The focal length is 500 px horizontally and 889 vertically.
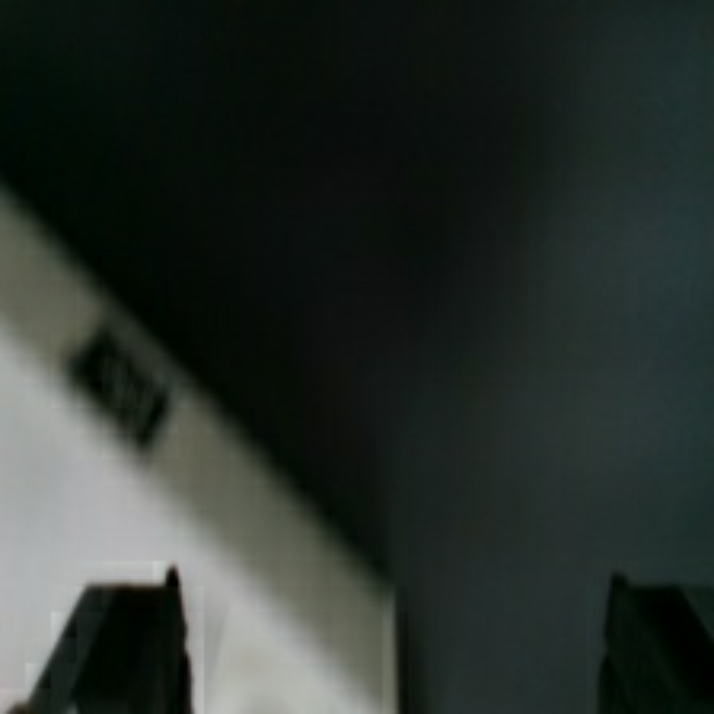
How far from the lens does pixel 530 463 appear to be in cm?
14.9

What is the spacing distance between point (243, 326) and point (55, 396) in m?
0.049

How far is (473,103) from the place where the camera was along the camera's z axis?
0.132 meters

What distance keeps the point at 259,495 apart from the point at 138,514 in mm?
34

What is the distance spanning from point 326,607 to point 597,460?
8.3 centimetres

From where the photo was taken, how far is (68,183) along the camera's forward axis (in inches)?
5.45

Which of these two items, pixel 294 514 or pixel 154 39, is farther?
pixel 294 514

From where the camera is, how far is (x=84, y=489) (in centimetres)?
14.5

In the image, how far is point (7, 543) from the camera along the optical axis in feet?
0.484

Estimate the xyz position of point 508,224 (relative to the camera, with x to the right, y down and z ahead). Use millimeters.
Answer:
(40, -19, 137)

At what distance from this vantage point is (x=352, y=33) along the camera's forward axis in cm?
13.1

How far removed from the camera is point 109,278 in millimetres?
143

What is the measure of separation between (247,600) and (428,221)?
0.077 meters

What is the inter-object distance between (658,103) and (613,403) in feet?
0.152

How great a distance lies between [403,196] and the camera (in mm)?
137

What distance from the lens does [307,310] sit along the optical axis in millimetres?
143

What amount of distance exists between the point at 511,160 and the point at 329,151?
4.8cm

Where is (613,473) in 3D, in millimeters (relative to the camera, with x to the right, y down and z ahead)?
(74, 20, 148)

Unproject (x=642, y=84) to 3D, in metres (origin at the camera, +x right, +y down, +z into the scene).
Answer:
(0.071, -0.038, 0.128)
